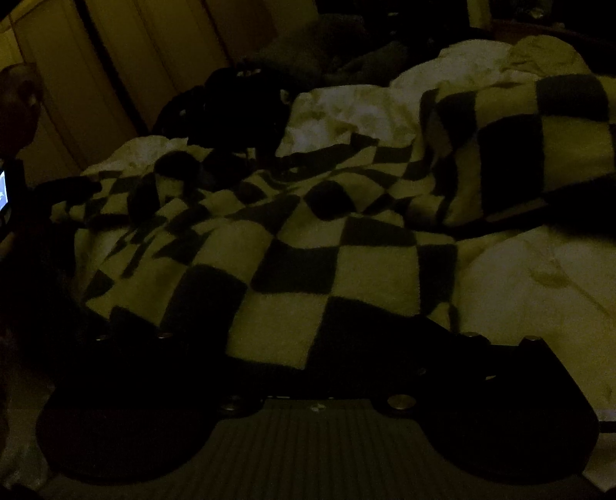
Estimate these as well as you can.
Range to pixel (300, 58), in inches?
24.1 inches.
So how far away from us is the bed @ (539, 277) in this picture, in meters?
0.114 meters.
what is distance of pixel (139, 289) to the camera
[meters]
0.164 meters.
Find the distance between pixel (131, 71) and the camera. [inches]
43.9 inches.
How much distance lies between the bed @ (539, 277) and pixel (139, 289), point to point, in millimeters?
236 millimeters.
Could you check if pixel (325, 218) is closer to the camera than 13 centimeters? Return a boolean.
False
